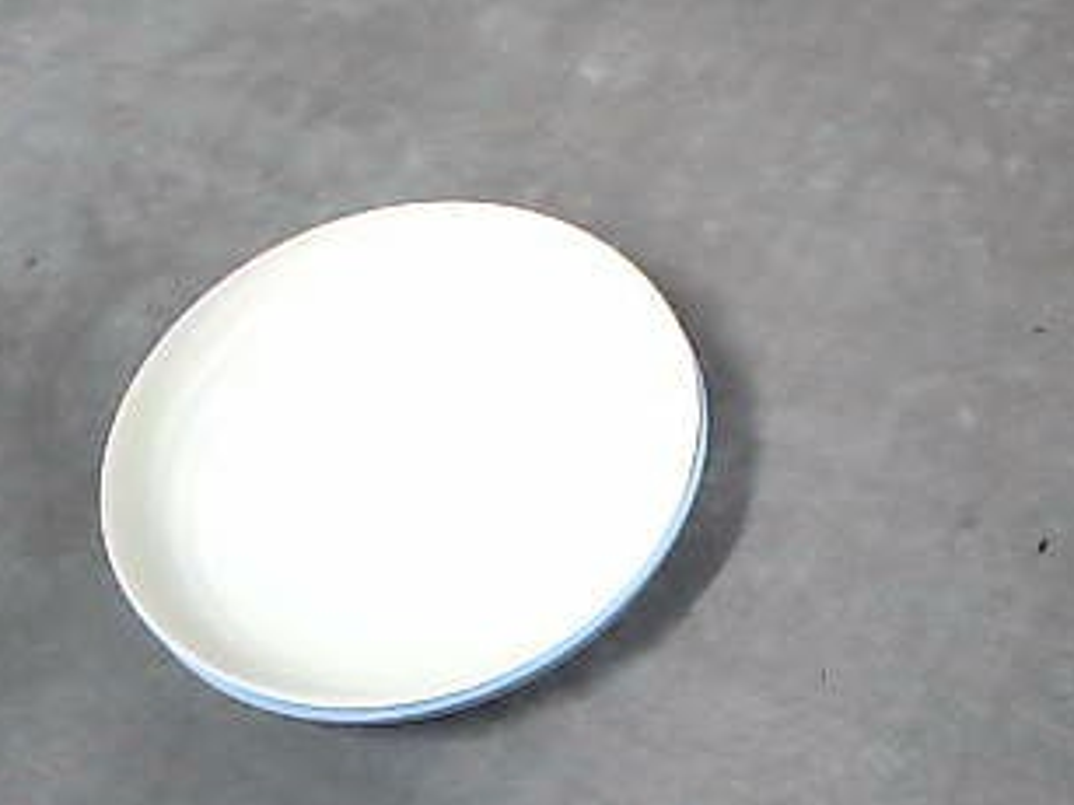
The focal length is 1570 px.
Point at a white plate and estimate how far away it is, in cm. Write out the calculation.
Pixel: (400, 463)
Opposite edges: (132, 597), (676, 325)
Apparent size = √((676 - 132)² + (597 - 325)²) = 608 px
Actual size ≈ 20.0 cm
Depth = focal length × actual size / apparent size = 1570 × 20.0 / 608 = 51.6 cm
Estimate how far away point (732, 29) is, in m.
0.65
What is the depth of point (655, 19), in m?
0.67
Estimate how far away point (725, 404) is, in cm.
54.0
